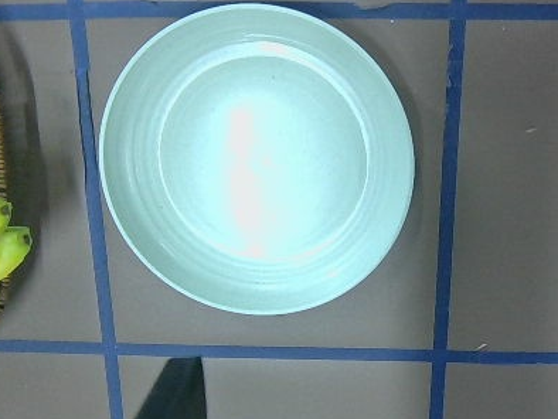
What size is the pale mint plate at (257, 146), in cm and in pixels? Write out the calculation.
Physical span ≈ 19.6 cm
Edge pixels: (99, 159), (412, 159)
Apparent span = 412 - 99 = 313 px
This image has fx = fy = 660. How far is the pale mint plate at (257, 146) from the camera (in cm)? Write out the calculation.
Distance from the camera = focal length * physical span / apparent span = 660 * 19.6 / 313 = 41.3 cm
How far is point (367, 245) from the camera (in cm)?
43.3
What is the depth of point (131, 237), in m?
0.426
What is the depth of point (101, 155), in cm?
41.3
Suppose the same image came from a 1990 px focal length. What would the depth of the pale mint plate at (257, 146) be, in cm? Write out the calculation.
Distance from the camera = focal length * physical span / apparent span = 1990 * 19.6 / 313 = 124.6 cm
